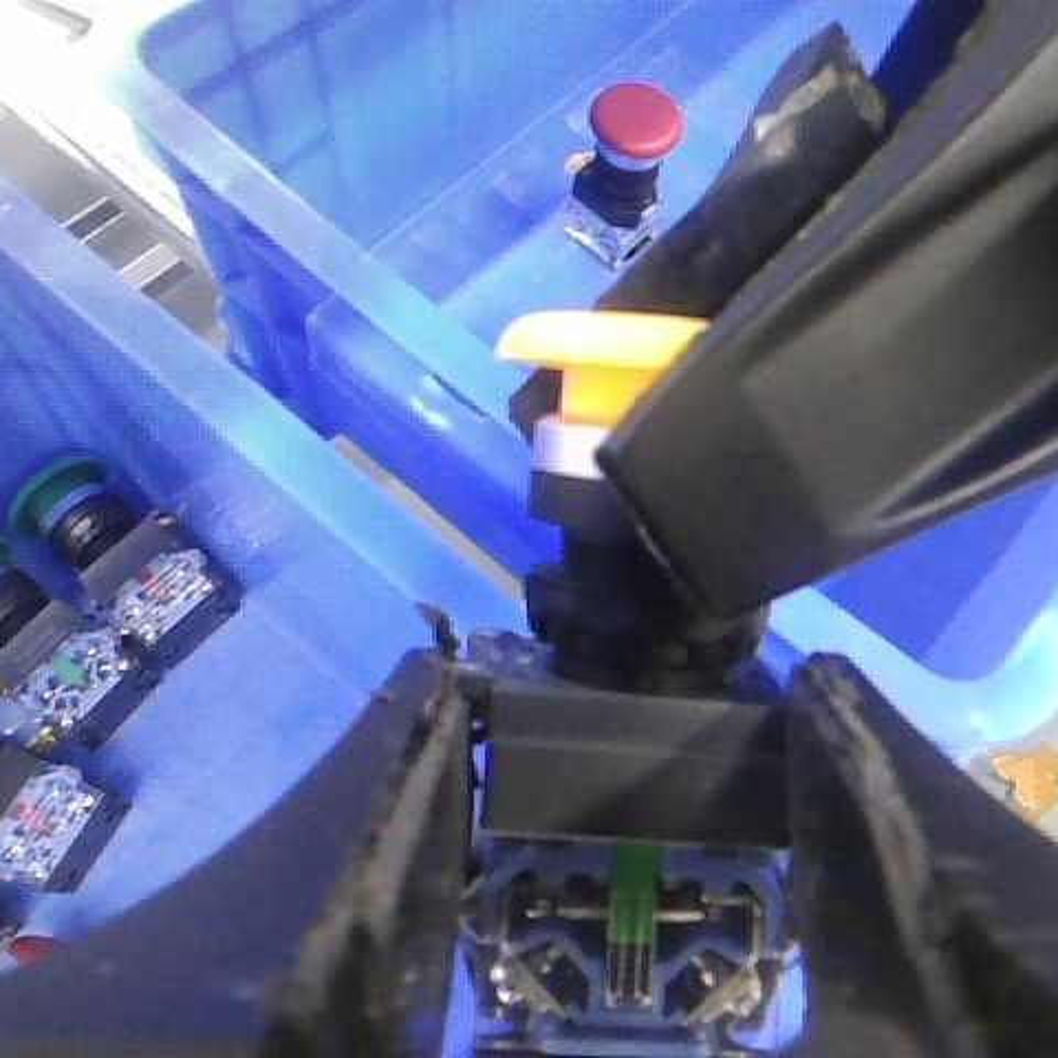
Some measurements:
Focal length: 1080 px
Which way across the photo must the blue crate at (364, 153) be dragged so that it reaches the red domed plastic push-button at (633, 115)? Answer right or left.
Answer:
right
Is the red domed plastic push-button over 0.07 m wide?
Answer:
No.
